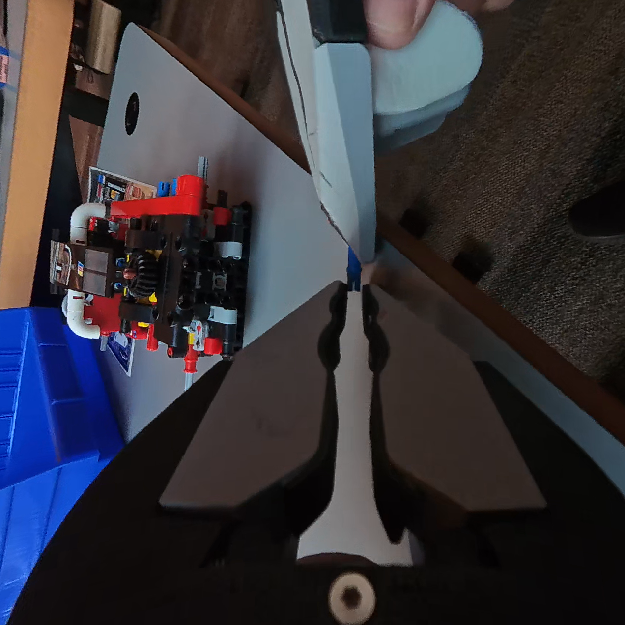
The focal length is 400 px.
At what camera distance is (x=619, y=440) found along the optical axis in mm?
90

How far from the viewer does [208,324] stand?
21.1 centimetres

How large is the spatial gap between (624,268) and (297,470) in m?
0.784

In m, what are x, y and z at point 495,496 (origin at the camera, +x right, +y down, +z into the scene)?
(0.031, 0.031, 0.062)

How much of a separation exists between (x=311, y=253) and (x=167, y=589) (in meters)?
0.145

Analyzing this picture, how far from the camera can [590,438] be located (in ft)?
0.308

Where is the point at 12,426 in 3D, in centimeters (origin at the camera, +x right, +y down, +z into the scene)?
(-34.6, 13.4, 50.5)

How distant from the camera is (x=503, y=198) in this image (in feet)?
2.610

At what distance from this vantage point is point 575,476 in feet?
0.208

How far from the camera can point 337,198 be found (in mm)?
131

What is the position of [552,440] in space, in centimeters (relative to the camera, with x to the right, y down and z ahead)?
(4.6, 2.4, 7.0)

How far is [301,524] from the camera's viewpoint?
0.246ft

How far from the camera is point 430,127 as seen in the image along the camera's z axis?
0.510ft

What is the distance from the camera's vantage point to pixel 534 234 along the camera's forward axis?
29.25 inches
